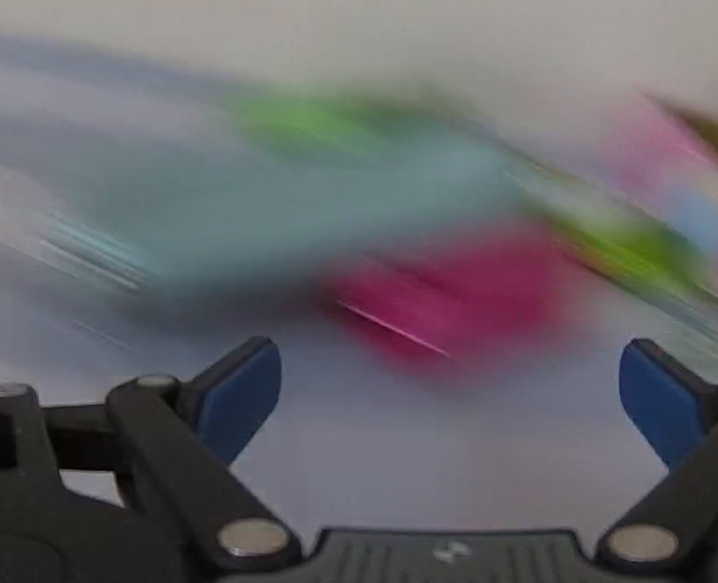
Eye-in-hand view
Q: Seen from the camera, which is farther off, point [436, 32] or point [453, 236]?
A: Point [436, 32] is the more distant one.
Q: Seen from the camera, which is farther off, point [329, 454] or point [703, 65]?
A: Point [703, 65] is the more distant one.
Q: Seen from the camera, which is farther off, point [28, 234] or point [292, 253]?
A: Point [28, 234] is the more distant one.
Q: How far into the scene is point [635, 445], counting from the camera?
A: Roughly 0.273 meters.
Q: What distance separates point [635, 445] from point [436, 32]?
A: Roughly 0.335 meters.
